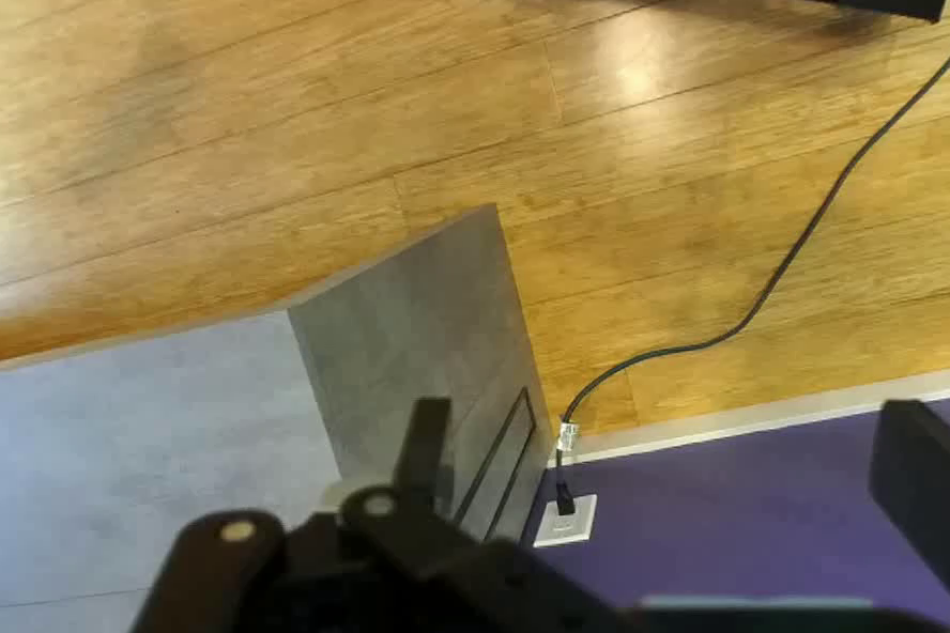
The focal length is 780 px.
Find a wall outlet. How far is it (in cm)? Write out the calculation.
Location: (563, 530)
Edge pixels: (539, 525), (594, 516)
Apparent span = √((594 - 539)² + (525 - 516)²) = 56 px
Physical span ≈ 7.9 cm
Distance from the camera = focal length · physical span / apparent span = 780 · 7.9 / 56 = 110.0 cm
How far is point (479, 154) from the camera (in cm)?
122.8
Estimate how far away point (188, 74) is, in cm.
127.5
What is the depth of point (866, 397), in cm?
121.5
